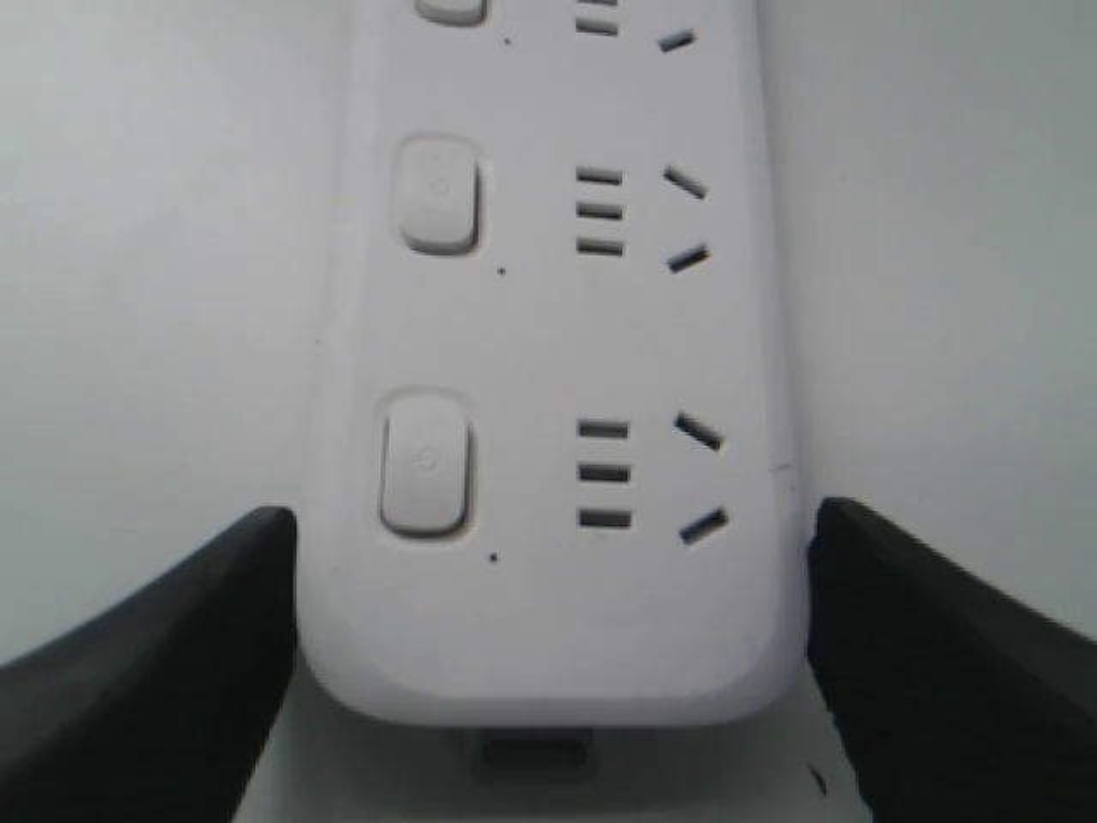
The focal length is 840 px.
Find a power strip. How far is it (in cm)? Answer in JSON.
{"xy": [551, 539], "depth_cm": 11.5}
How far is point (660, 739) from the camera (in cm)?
13.6
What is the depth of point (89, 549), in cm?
13.1
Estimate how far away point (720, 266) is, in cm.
13.4
